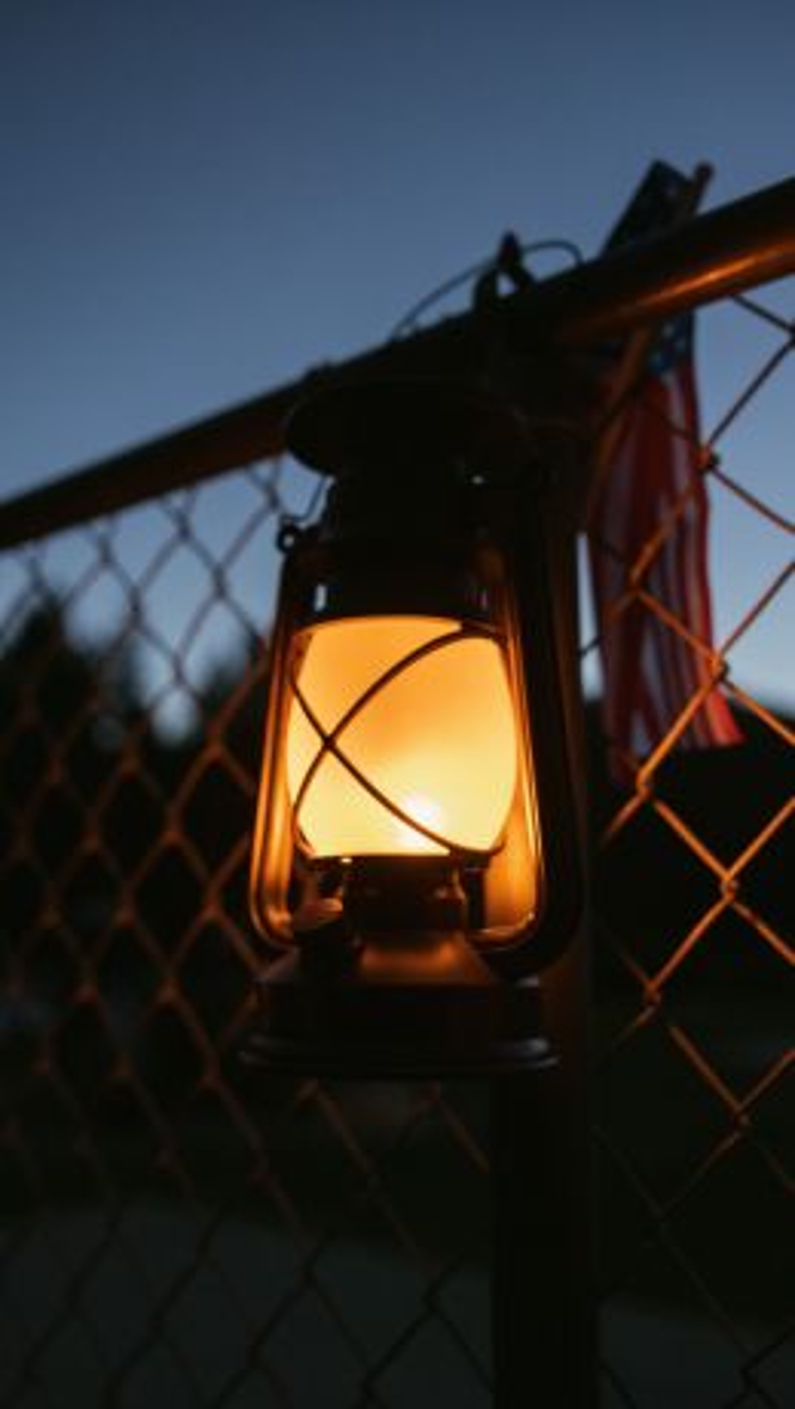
Taking its longest dimension, the lantern top cap measures about 88 mm.
Seen from the camera, of the lantern and the american flag the further one is the american flag.
Judging from the image, the lantern is about 245 mm long.
In reality, the lantern is 107 mm wide.
